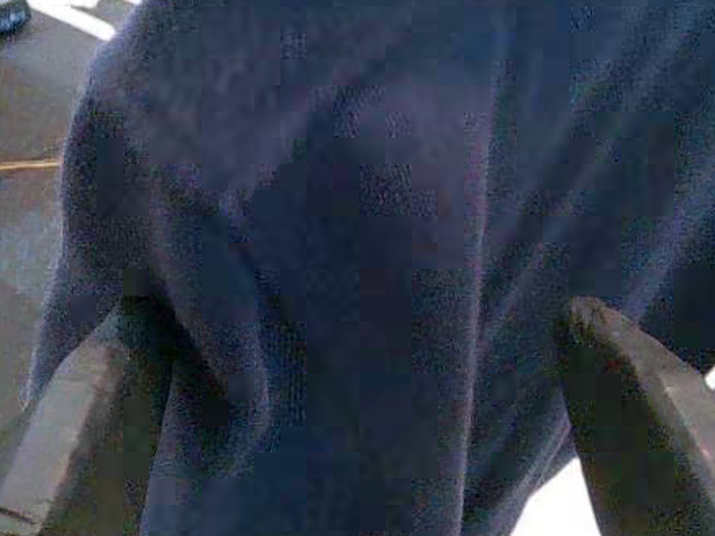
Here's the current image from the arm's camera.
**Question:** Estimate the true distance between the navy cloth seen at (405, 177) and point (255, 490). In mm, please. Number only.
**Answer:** 59

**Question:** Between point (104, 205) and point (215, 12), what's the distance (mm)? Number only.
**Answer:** 32

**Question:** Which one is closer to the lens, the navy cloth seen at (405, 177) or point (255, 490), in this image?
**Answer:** navy cloth seen at (405, 177)

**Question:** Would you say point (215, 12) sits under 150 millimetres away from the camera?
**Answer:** yes

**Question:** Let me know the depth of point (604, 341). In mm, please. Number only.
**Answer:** 93

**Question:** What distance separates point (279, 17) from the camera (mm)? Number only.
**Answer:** 79

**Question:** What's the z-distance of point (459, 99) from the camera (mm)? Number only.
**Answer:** 84

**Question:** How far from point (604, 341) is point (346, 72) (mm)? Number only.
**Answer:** 50

